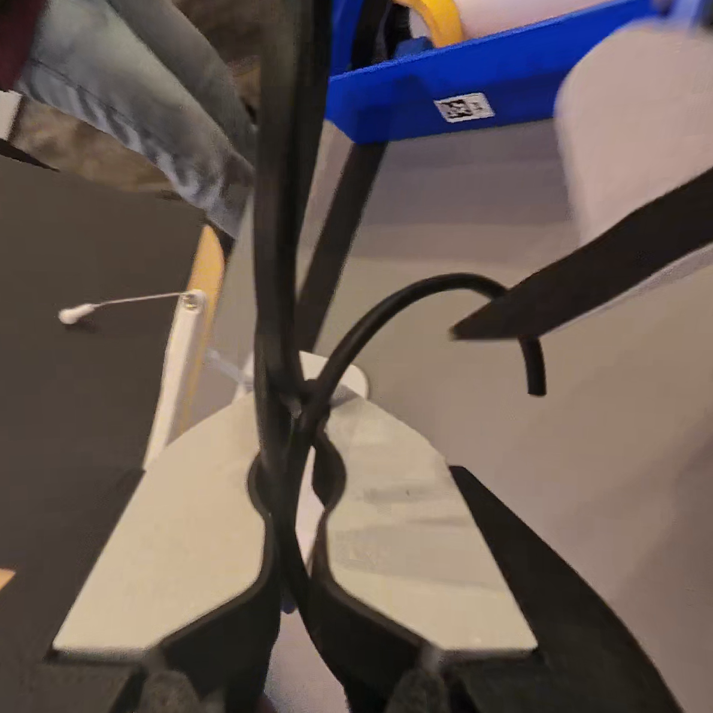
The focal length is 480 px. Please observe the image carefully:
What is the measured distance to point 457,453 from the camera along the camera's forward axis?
388 millimetres

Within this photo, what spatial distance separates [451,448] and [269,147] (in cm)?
34.5

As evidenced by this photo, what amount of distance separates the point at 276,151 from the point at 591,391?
0.335 meters

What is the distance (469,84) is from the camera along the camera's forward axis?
41.8cm

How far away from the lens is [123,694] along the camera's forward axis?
50 mm

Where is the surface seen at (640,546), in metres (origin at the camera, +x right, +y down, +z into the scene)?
(0.173, 0.121, 0.310)

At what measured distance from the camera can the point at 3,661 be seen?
0.167 ft

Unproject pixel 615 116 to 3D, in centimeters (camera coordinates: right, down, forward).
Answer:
(6.0, -5.5, 13.4)

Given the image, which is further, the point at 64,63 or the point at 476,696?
the point at 64,63

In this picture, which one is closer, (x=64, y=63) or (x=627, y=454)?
(x=627, y=454)

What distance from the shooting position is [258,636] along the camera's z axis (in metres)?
0.066

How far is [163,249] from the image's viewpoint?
35.6 centimetres

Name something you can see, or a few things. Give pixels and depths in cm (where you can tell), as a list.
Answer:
- blue bin (501,79): 40.5 cm
- grey table (657,472): 32.0 cm
- yellow tape roll (430,5): 43.1 cm
- white roll (645,130): 12.9 cm
- black cable (293,161)

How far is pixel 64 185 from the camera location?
351mm

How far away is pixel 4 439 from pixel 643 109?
375mm

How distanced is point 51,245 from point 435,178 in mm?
333

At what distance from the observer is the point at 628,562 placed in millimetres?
310
